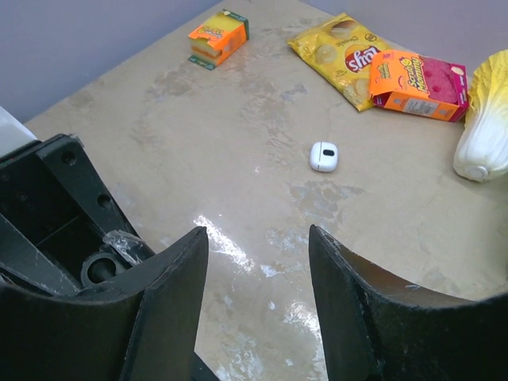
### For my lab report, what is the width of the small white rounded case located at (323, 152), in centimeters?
4

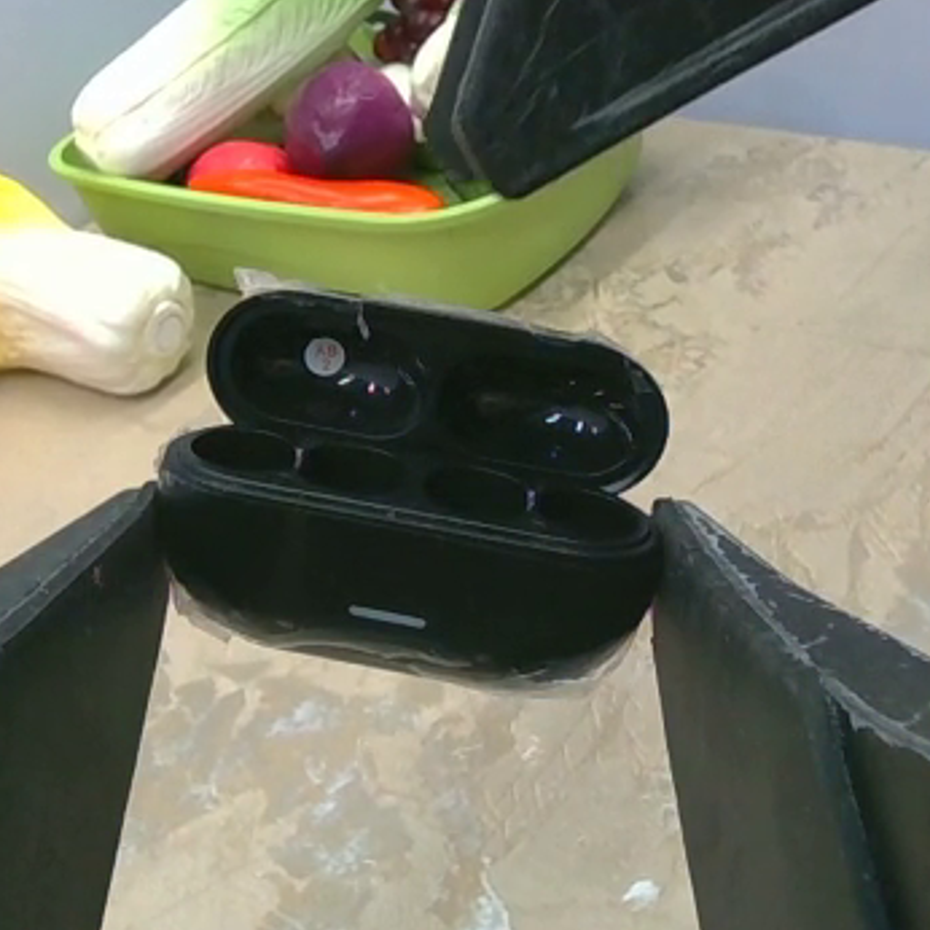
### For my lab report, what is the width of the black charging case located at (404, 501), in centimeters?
6

